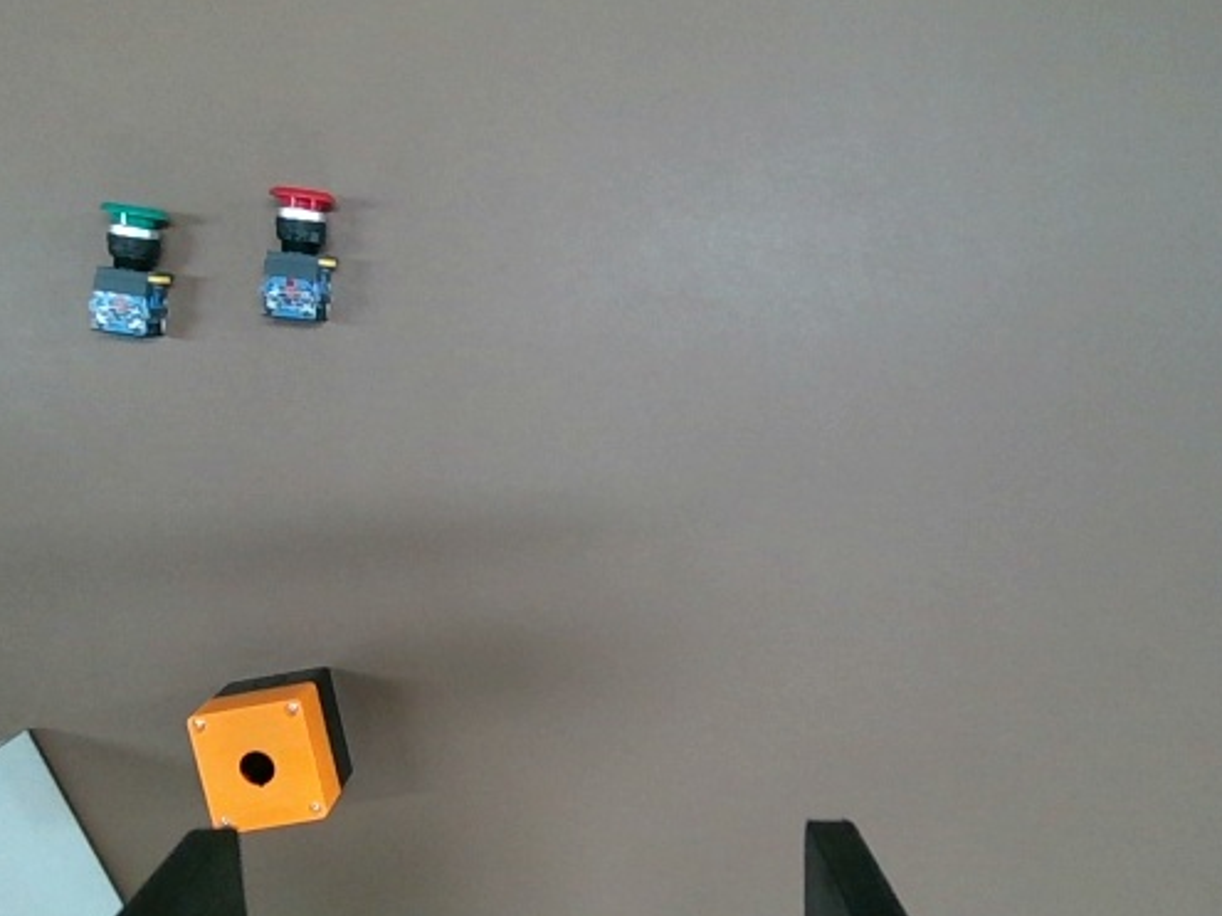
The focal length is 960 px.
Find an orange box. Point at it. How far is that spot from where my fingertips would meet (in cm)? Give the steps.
Where the fingertips would meet: pixel (525, 840), depth: about 16.4 cm
Orange box: pixel (272, 759), depth: about 58.0 cm
Forward = object depth - fingertip depth = 58.0 - 16.4 = 41.6 cm
Right of the fingertips: about -18.1 cm
Down from the fingertips: about 10.3 cm
Straight-line distance = sqrt(forward^2 + right^2 + down^2) = sqrt(41.6^2 + (-18.1)^2 + 10.3^2) = 46.5 cm
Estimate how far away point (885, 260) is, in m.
0.59
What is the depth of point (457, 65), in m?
0.58
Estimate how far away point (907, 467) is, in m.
0.61
